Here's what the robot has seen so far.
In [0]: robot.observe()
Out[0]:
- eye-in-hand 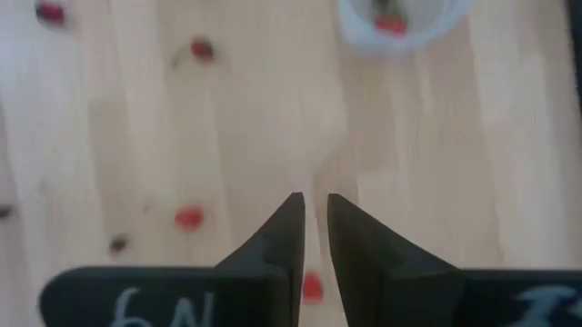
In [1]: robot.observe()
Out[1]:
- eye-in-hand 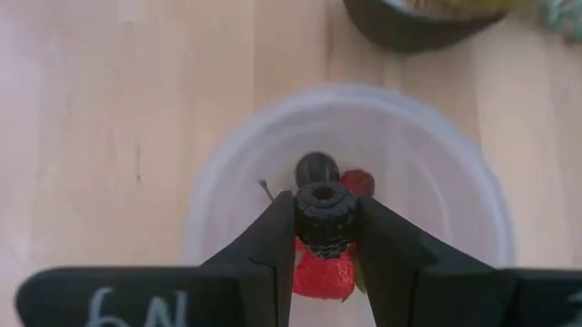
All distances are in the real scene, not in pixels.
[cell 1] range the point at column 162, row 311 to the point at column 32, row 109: 22 centimeters
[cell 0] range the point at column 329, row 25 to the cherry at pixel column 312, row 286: 27 centimeters
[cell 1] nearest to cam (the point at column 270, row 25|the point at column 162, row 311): The point at column 162, row 311
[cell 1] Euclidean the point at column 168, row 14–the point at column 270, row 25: 7 centimeters
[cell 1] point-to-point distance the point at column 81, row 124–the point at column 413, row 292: 21 centimeters
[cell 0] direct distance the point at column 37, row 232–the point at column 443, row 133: 45 centimeters
